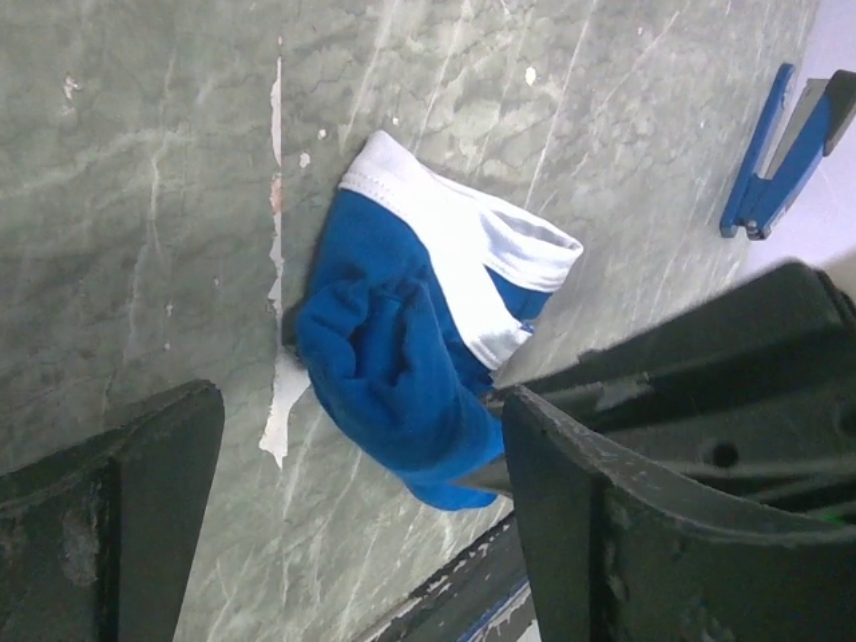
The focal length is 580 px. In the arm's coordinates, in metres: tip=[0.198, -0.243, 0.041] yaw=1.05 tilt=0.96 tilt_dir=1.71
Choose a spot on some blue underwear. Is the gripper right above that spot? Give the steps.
Blue underwear: pixel (408, 348)
Going straight down, the gripper lands at: (325, 377)
Error right in the image ≈ 0.018 m
Error up in the image ≈ 0.007 m
Image right, in the arm's axes = (cos(yaw), sin(yaw)) = (cos(1.05), sin(1.05)) = (0.498, 0.867)
Image up, in the arm's axes = (-sin(yaw), cos(yaw)) = (-0.867, 0.498)
Move = error right × image right + error up × image up = 0.018 × (0.498, 0.867) + 0.007 × (-0.867, 0.498) = (0.003, 0.019) m
Goal = tip + move = (0.198, -0.243) + (0.003, 0.019) = (0.201, -0.224) m
Distance to move = √(0.003² + 0.019²) = 0.019 m
Lined up (within 0.02 m)? 0.019 < 0.02, so yes
